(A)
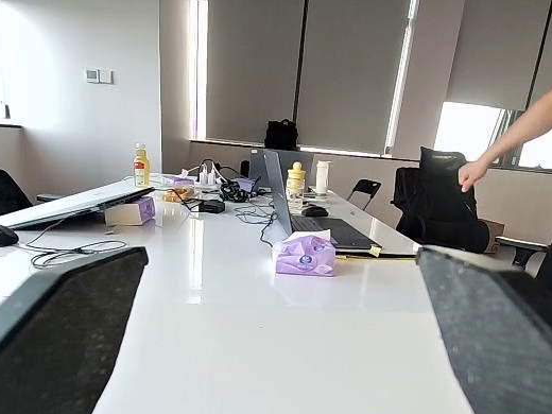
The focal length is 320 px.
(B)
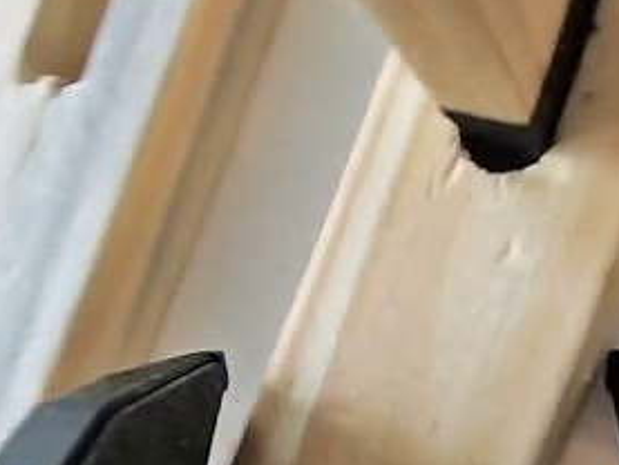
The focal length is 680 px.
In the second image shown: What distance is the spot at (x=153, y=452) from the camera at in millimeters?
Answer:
In camera coordinates, the spot at (x=153, y=452) has a depth of 82 mm.
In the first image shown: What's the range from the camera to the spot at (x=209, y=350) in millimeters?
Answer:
Relative to the camera, the spot at (x=209, y=350) sits at a depth of 371 mm.
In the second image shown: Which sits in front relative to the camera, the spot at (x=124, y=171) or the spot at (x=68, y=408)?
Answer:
The nearer to the camera, of the spot at (x=124, y=171) and the spot at (x=68, y=408), is the spot at (x=68, y=408).
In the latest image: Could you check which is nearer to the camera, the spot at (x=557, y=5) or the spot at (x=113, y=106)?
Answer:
The nearer to the camera, of the spot at (x=557, y=5) and the spot at (x=113, y=106), is the spot at (x=557, y=5).
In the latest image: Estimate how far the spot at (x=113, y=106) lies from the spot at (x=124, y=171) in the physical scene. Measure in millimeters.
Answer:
The 3D distance between the spot at (x=124, y=171) and the spot at (x=113, y=106) comes to 11 mm.
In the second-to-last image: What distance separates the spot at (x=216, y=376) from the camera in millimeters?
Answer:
Measured from the camera, the spot at (x=216, y=376) is 330 mm away.
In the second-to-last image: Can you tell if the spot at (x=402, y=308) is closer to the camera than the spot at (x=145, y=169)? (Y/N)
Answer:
Y
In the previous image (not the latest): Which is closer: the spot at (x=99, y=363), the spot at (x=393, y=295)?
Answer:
In the comparison between the spot at (x=99, y=363) and the spot at (x=393, y=295), the closer to the camera is the spot at (x=99, y=363).
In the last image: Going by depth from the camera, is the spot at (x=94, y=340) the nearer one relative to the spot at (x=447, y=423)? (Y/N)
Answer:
N
